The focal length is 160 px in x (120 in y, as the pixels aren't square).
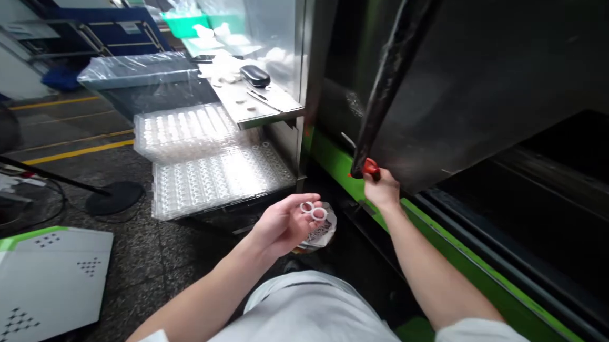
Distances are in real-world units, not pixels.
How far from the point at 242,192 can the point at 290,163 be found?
0.236 meters

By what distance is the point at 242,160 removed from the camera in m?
0.700

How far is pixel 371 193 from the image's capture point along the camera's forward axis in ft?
1.198

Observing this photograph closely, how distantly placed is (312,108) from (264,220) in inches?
12.92

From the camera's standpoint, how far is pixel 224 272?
0.603ft

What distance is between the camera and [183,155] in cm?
70.6

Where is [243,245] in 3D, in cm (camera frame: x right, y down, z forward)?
(-7.7, 12.5, 19.5)

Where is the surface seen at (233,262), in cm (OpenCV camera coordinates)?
(-8.8, 15.0, 18.8)

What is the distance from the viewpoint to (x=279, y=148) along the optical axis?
687 mm

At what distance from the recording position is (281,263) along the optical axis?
113.7cm

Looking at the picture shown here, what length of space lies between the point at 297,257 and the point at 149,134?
1.306 meters

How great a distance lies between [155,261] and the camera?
1.058 m

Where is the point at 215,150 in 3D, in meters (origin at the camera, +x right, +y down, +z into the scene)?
(-0.406, -0.123, 0.727)

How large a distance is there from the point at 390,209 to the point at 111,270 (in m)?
1.895

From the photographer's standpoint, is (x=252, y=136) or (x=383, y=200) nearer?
(x=383, y=200)

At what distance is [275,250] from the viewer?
0.660 feet

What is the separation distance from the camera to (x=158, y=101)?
741 millimetres

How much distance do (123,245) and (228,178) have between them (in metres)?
1.391

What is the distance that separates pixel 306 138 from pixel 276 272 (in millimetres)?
1243
